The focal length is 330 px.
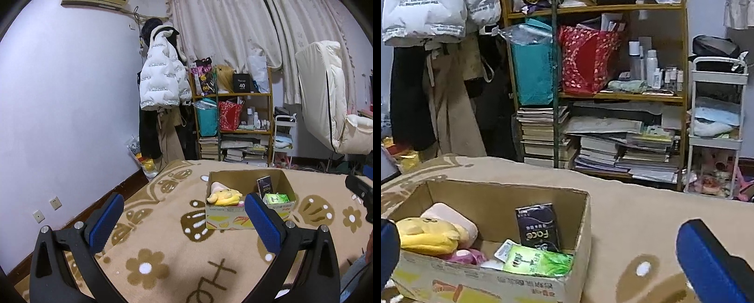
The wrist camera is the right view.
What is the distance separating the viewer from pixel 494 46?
1.399 m

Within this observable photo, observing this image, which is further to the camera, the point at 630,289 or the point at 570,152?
the point at 570,152

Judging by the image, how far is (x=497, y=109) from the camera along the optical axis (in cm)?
141.4

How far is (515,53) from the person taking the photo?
3.925ft

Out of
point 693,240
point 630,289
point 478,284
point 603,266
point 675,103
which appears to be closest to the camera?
point 693,240

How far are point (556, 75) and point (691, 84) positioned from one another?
48.8 cm

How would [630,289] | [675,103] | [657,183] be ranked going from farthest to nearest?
[657,183], [675,103], [630,289]

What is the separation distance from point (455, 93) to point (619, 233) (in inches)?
40.14

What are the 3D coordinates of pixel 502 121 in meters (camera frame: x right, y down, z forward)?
(-0.285, -0.130, 1.436)

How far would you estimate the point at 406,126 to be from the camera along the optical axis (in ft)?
4.047

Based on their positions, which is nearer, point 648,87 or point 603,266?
point 603,266

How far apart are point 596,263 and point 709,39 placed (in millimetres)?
943

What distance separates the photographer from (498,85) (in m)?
1.404

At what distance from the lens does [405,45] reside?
3.289 feet

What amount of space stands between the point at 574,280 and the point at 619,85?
982mm

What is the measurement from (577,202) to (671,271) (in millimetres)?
166

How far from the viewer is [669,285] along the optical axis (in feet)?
1.299

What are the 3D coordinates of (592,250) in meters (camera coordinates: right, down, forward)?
(0.039, 0.147, 0.475)

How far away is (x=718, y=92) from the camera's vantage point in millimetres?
1218

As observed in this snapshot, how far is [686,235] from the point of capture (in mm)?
106

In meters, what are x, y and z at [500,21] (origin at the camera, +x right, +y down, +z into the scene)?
(-0.259, -0.505, 1.201)

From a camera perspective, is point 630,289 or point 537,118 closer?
point 630,289

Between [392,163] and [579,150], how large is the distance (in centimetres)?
89.3
